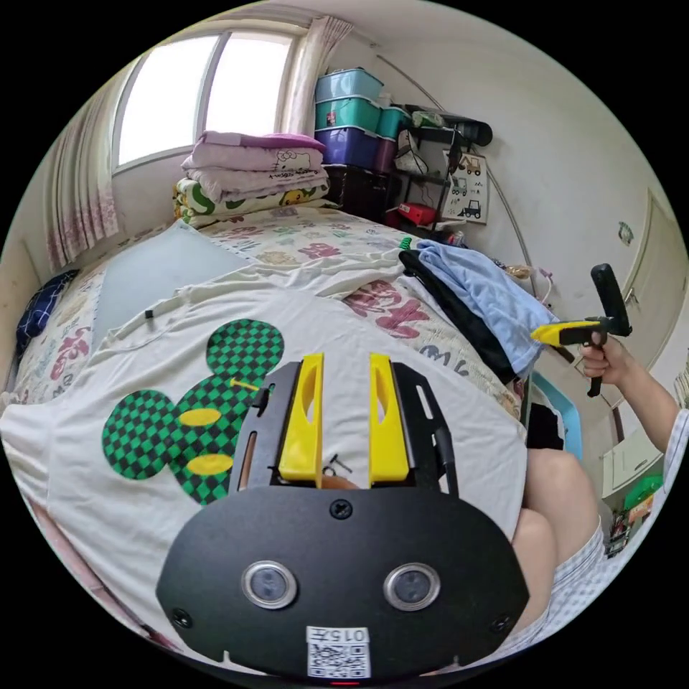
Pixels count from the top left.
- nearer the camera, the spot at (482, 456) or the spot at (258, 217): spot at (482, 456)
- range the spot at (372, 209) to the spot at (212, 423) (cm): 219.6
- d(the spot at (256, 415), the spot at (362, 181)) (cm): 213.2
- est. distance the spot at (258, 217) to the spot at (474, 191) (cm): 201.7
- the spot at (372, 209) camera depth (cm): 173.1
